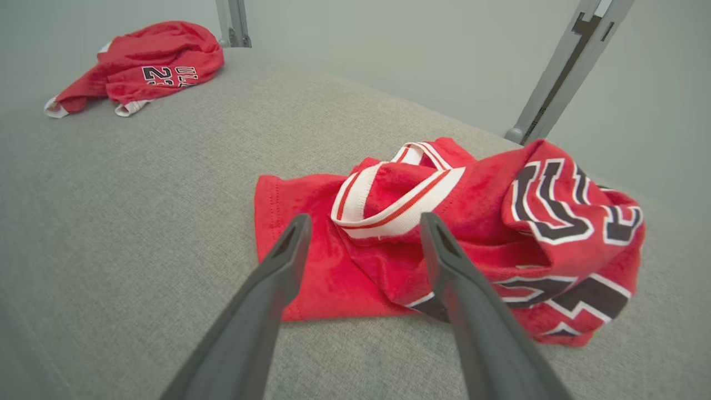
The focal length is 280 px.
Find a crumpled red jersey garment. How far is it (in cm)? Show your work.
Pixel: (489, 228)
Edge pixels: (255, 216), (640, 250)
Size in pixels = √((640 - 255)² + (250 - 216)²) = 386 px
Physical size ≈ 22.0 cm
Distance = focal length × physical size / size in pixels = 280 × 22.0 / 386 = 16.0 cm
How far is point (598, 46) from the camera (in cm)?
51.9
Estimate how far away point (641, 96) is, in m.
0.516
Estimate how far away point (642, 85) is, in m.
0.507
